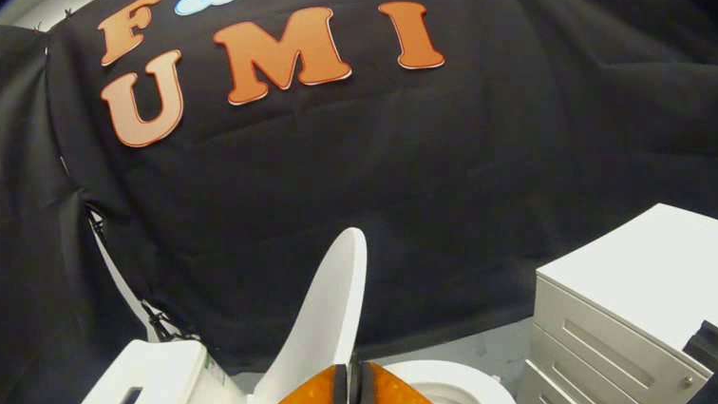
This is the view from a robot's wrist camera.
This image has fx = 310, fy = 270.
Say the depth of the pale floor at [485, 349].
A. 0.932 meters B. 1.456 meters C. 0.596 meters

B

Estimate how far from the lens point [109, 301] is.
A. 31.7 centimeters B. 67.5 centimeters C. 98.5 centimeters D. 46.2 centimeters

C

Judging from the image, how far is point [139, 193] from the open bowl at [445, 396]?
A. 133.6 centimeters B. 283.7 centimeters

A

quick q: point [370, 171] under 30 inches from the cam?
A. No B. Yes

A

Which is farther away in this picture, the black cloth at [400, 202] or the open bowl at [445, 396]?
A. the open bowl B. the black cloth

B

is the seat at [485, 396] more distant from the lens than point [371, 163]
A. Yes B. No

B

